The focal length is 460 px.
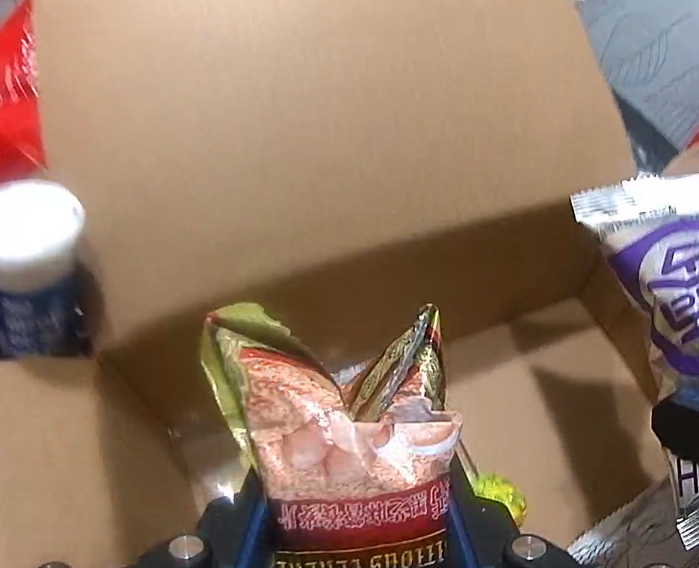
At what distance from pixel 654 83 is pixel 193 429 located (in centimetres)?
58.9

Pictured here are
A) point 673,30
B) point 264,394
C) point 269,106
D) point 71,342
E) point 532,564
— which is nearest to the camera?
point 532,564

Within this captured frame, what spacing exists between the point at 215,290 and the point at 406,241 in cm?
6.4

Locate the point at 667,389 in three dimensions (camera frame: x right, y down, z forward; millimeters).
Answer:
(101, 30, 118)

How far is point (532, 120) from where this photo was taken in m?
0.164

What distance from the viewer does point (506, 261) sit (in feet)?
0.604

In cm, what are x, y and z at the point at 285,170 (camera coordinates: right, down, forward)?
(-2.0, -3.6, 14.1)

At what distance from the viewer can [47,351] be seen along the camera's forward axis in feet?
0.362

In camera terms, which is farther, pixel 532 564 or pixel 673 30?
pixel 673 30

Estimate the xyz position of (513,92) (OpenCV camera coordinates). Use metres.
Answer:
(0.063, -0.076, 0.162)

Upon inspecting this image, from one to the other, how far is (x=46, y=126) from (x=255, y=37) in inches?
2.94

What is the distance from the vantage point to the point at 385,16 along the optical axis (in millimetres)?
150

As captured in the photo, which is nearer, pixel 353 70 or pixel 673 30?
pixel 353 70

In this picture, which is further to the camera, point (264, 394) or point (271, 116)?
point (271, 116)

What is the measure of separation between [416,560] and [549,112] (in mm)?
167

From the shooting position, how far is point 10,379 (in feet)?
0.313

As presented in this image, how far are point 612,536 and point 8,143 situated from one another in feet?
0.853

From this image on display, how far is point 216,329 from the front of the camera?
98 millimetres

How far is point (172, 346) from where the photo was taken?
0.139 metres

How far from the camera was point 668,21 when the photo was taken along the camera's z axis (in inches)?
15.57

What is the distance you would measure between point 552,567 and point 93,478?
0.361 feet

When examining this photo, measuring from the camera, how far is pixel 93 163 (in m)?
0.125

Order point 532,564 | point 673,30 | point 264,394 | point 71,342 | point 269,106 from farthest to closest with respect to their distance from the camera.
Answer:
point 673,30 > point 269,106 > point 71,342 > point 264,394 > point 532,564
